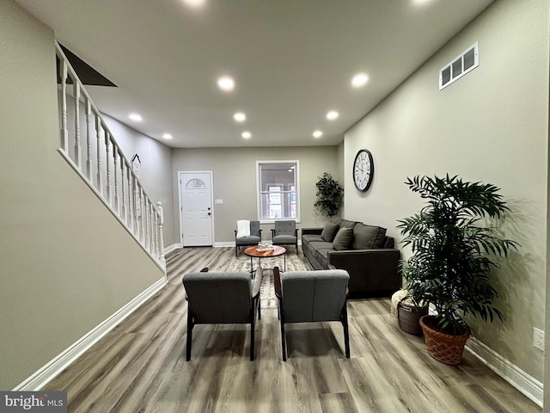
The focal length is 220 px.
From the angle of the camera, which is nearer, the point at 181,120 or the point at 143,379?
the point at 143,379

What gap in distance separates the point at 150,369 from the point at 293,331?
1286mm

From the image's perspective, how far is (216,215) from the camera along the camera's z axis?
6309mm

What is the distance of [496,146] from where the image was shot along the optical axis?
1.70 metres

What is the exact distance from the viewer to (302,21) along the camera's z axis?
71.8 inches

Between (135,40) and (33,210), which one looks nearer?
(33,210)

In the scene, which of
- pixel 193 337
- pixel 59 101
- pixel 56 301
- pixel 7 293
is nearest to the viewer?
pixel 7 293

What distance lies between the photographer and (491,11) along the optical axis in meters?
1.71

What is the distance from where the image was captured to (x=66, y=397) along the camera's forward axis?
1521 millimetres

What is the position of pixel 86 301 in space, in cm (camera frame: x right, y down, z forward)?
(-175, 88, 207)

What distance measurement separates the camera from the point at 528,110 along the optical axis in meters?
1.49

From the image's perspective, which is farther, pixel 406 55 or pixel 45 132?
pixel 406 55

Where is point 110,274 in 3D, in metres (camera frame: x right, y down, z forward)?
(-1.78, 0.74, 2.42)

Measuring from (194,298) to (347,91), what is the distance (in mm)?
3091

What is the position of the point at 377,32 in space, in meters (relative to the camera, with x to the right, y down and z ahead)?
(0.90, -1.52, 1.95)

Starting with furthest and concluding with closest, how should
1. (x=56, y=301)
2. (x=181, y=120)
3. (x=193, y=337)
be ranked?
(x=181, y=120) > (x=193, y=337) > (x=56, y=301)

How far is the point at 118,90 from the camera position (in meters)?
2.94

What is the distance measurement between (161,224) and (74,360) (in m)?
2.06

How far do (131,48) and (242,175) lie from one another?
4229mm

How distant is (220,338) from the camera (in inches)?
86.7

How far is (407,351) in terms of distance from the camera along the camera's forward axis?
195 centimetres

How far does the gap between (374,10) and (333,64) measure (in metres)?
0.69

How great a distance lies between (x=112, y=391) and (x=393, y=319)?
2.62 meters
